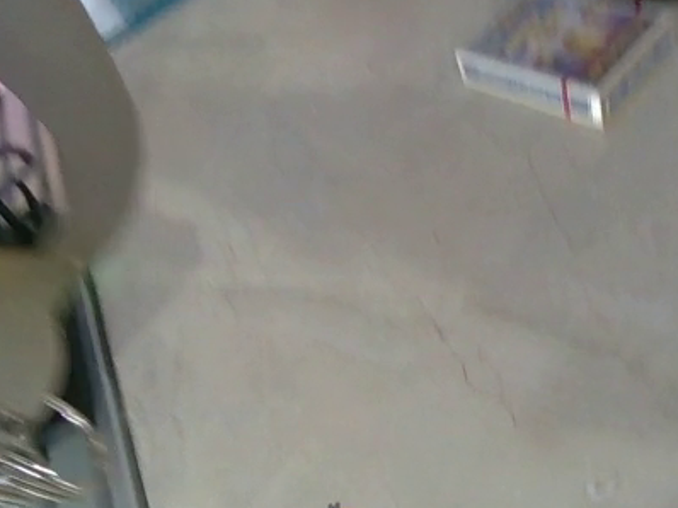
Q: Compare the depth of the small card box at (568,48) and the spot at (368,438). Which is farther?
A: The small card box at (568,48), I'd say.
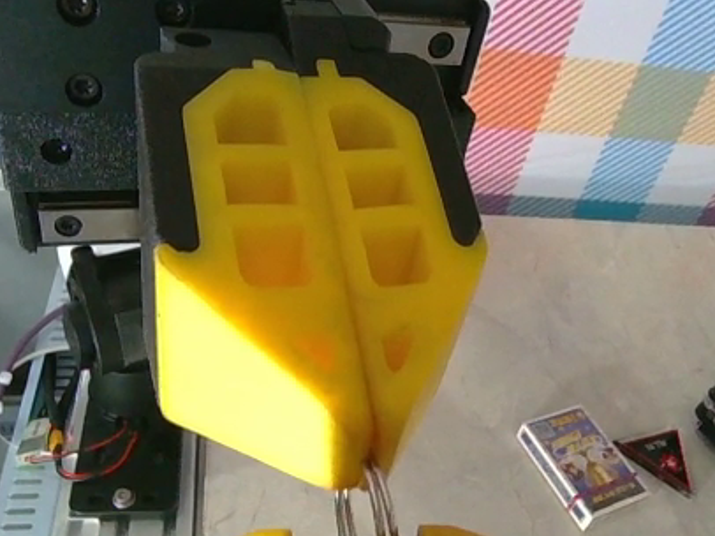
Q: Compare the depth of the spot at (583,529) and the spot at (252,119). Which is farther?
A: The spot at (583,529), I'd say.
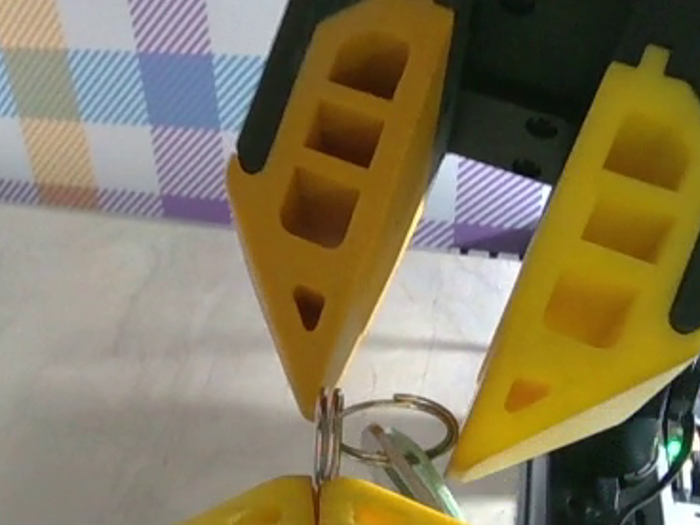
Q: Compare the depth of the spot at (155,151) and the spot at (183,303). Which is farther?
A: The spot at (155,151), I'd say.
